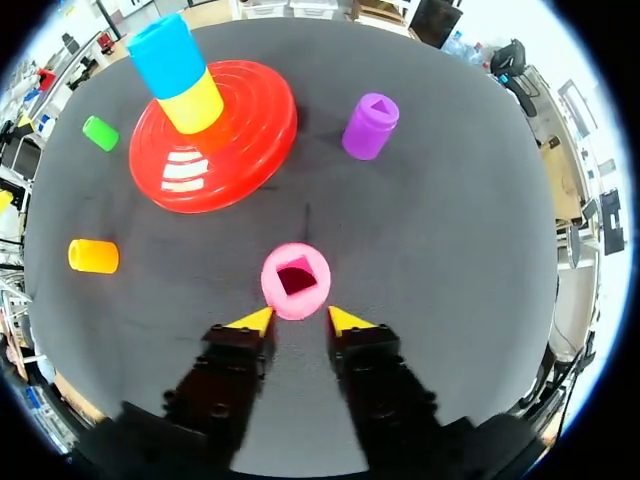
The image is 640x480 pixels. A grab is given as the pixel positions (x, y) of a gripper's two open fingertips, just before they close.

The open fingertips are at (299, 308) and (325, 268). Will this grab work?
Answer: No

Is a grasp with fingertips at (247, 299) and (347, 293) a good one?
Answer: Yes

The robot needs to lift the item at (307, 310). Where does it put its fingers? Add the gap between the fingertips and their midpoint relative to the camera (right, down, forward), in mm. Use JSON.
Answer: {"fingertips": [[250, 276], [341, 280]], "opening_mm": 55, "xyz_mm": [-7, 27, 126]}

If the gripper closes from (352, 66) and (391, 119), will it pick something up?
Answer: No

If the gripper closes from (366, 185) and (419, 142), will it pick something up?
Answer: No

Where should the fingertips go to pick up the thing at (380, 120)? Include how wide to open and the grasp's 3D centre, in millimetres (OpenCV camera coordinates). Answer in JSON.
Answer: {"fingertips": [[337, 117], [395, 148]], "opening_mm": 53, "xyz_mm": [47, -82, 151]}

